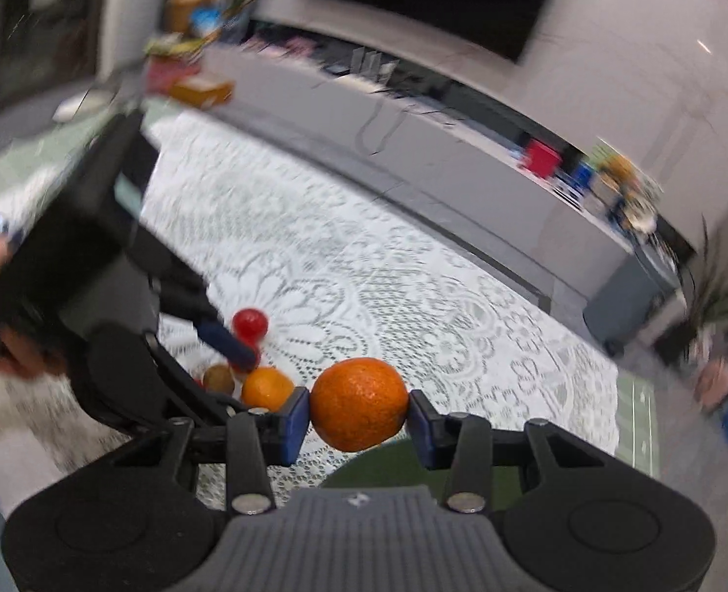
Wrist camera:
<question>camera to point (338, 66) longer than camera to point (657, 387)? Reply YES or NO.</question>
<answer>YES</answer>
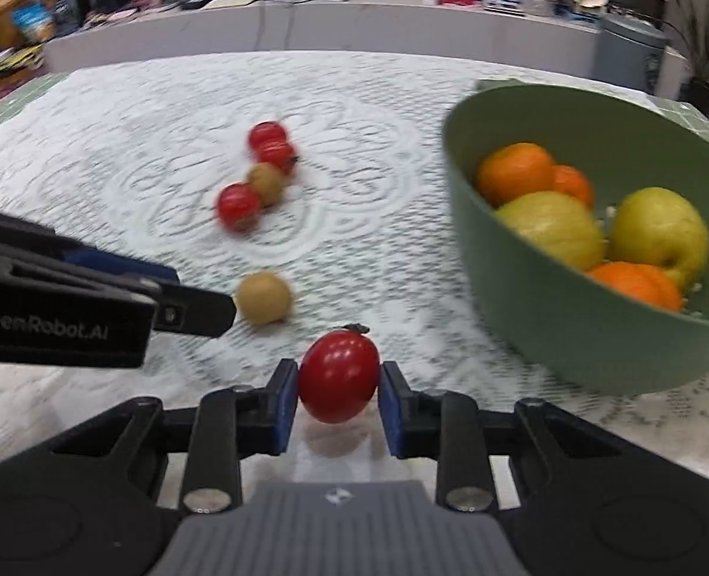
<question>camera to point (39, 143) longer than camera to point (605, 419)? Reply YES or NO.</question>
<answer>YES</answer>
